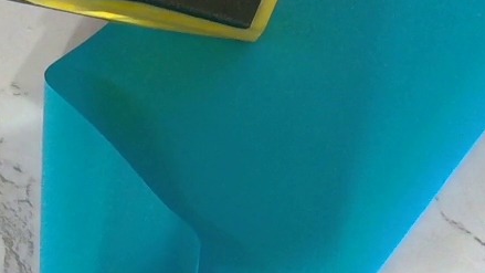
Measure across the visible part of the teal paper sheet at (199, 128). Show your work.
Real size ~ 11.3 cm
Edge pixels: (44, 128), (484, 128)
Size in pixels = 484 - 44 = 440 px
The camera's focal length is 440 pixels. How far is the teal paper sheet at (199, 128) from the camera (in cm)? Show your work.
Distance = focal length * real size / size in pixels = 440 * 11.3 / 440 = 11.3 cm
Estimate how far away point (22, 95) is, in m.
0.128
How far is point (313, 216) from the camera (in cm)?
10.3
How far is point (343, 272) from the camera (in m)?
0.100
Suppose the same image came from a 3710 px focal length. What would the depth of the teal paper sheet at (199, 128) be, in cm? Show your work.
Distance = focal length * real size / size in pixels = 3710 * 11.3 / 440 = 95.3 cm
